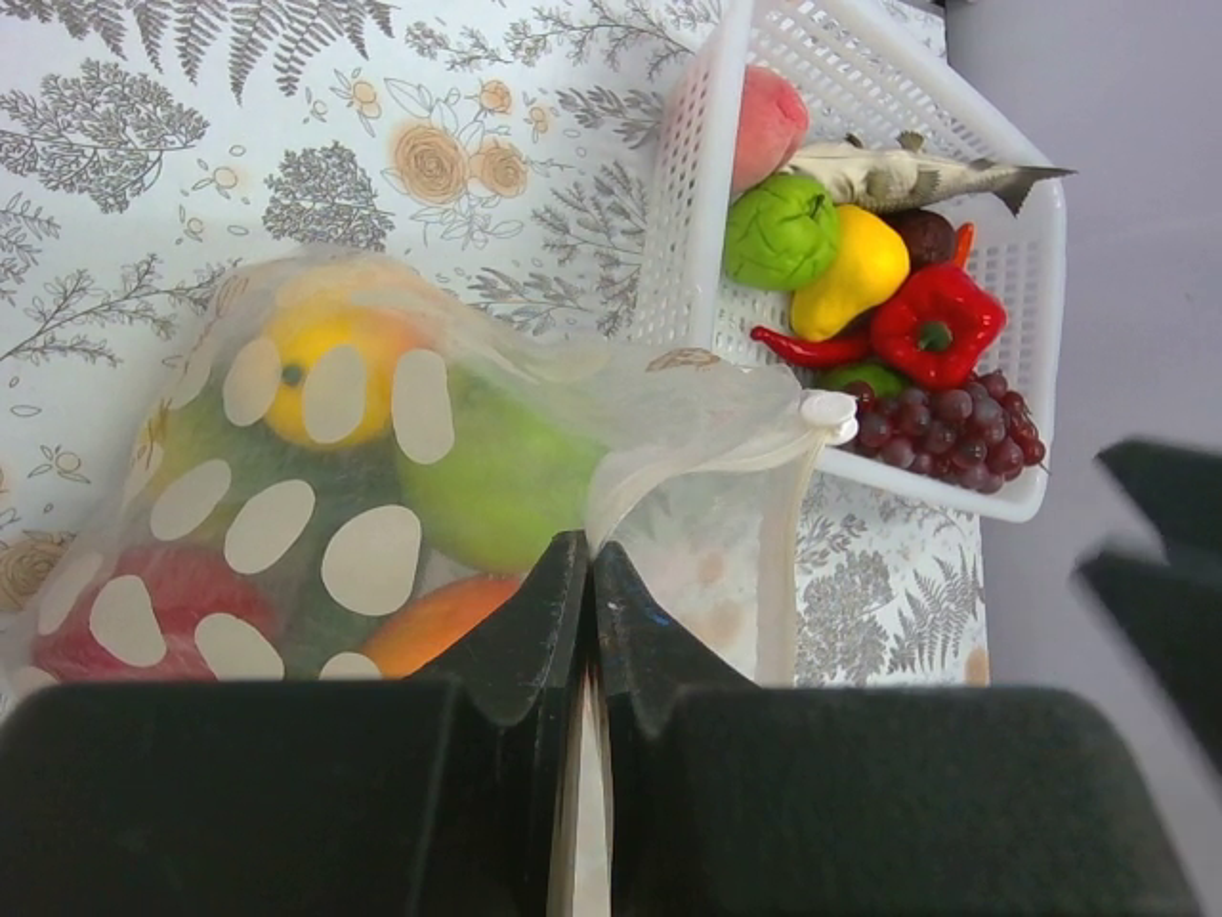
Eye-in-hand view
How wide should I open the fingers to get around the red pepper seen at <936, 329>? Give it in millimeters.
67 mm
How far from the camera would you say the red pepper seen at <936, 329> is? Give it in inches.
18.5 in
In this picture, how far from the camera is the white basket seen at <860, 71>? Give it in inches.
17.7 in
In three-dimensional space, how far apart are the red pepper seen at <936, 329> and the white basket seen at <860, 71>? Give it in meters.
0.164 m
